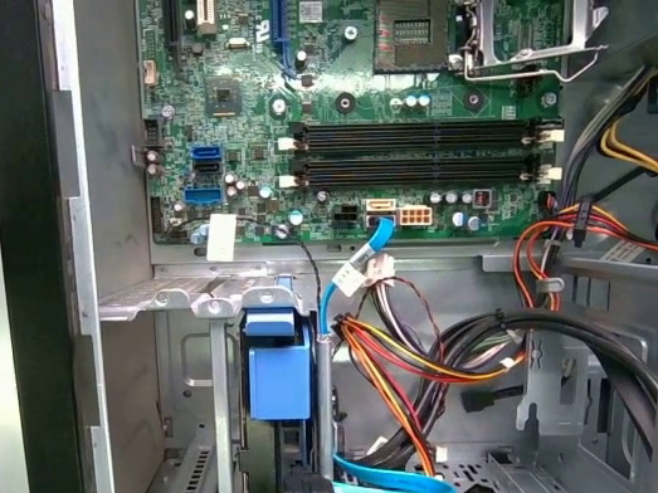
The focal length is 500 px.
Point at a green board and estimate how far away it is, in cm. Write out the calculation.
Pixel: (247, 72)
Edges: (160, 121), (558, 114)
Span in the image = sqrt((558 - 160)^2 + (121 - 114)^2) = 398 px
Physical span: about 23.4 cm
Depth = focal length * physical span / span in the image = 500 * 23.4 / 398 = 29.4 cm
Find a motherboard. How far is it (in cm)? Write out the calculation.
Pixel: (315, 118)
Edges: (144, 122), (559, 115)
Span in the image = sqrt((559 - 144)^2 + (122 - 115)^2) = 415 px
Physical span: about 24.3 cm
Depth = focal length * physical span / span in the image = 500 * 24.3 / 415 = 29.3 cm
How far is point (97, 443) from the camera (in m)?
0.17
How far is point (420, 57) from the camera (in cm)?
28.6
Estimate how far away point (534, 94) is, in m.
0.29
